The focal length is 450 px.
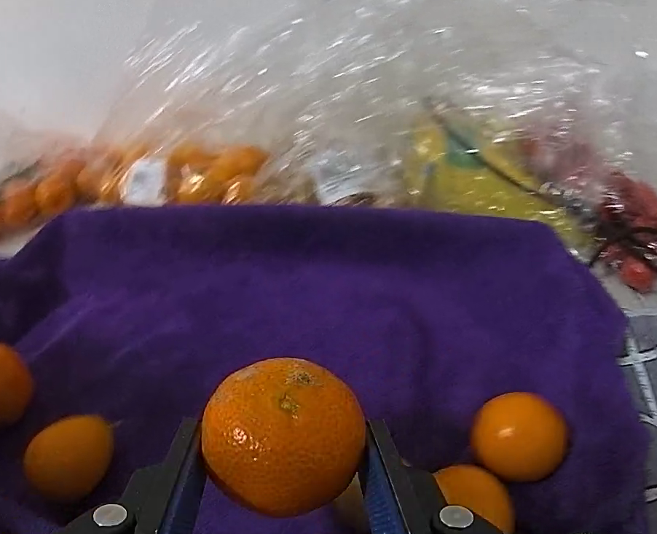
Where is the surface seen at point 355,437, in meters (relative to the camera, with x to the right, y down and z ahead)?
(0.007, 0.041, 0.102)

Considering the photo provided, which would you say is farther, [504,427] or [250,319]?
[250,319]

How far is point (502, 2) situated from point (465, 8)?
0.03 metres

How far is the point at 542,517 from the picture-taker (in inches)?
4.90

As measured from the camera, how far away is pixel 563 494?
4.88 inches

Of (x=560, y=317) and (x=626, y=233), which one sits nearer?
(x=560, y=317)

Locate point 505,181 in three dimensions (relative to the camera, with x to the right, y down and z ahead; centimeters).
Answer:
(11.3, -5.6, 26.8)

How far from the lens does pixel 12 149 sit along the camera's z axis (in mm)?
308

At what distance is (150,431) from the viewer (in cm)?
17.3

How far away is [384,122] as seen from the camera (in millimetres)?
295

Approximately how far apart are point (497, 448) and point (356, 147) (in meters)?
0.21

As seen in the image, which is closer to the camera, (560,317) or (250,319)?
(560,317)

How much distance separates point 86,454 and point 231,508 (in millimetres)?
59

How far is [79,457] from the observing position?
138 mm

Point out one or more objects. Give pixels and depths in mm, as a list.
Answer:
- yellow-orange fruit [69,455]: 137 mm
- mandarin [284,437]: 94 mm
- towel [275,288]: 248 mm

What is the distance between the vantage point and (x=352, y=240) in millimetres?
250

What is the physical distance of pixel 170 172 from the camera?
0.32 metres

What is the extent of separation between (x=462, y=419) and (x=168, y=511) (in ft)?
0.42
